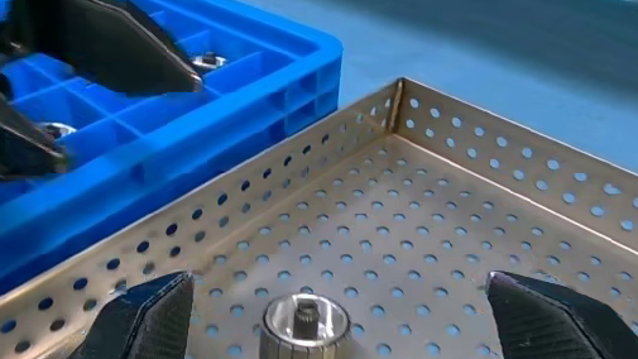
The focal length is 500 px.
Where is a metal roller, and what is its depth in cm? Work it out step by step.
Position in the image: (306, 341)
Endpoints: (260, 342), (351, 342)
Apparent size = 351 − 260 = 91 px
Physical size ≈ 3.5 cm
Depth = focal length × physical size ÷ apparent size = 500 × 3.5 ÷ 91 = 19.2 cm
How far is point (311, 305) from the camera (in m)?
0.20
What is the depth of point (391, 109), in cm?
32.0
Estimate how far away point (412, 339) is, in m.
0.22
